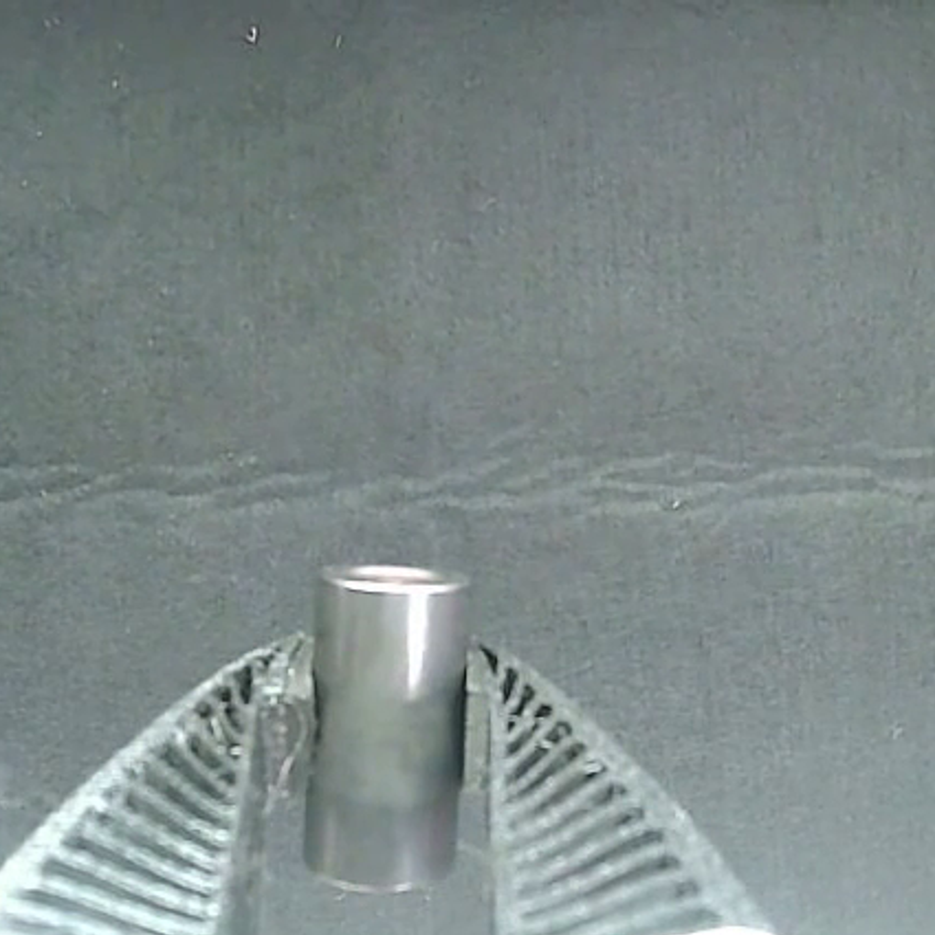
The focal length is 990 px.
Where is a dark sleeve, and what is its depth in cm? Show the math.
Location: (392, 729)
Endpoints: (318, 724), (466, 731)
Size in the image = √((466 - 318)² + (731 - 724)²) = 148 px
Real size ≈ 1.9 cm
Depth = focal length · real size / size in the image = 990 · 1.9 / 148 = 12.7 cm
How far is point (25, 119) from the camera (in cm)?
27.7
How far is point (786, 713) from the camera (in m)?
0.298
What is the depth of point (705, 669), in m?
0.295
